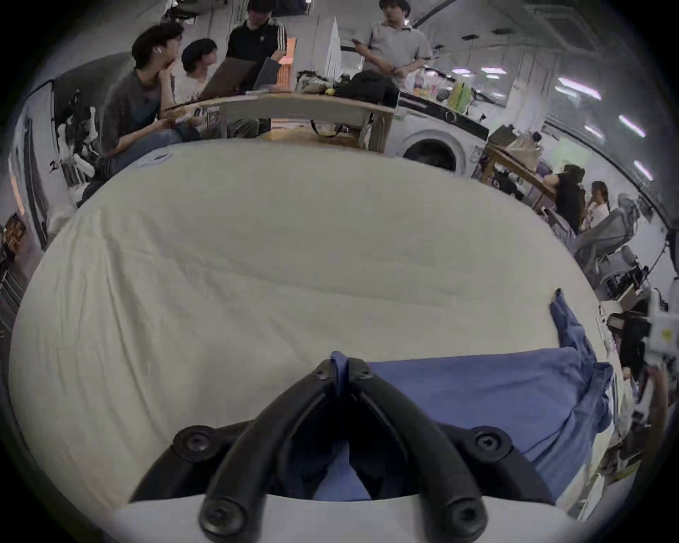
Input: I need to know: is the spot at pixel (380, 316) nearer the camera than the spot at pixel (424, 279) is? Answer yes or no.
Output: Yes.
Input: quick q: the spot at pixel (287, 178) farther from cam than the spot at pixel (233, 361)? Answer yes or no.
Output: Yes.
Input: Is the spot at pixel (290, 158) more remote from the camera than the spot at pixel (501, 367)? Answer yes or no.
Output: Yes.
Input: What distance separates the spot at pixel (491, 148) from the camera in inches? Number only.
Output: 31.7
